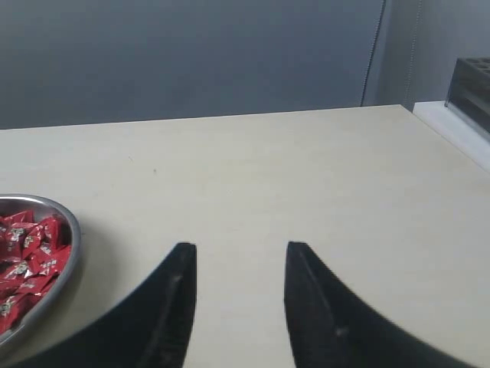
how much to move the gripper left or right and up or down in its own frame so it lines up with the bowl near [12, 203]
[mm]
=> left: 252 millimeters and down: 111 millimeters
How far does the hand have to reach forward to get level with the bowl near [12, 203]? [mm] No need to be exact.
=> 282 millimeters
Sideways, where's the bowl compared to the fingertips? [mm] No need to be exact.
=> left: 252 millimeters
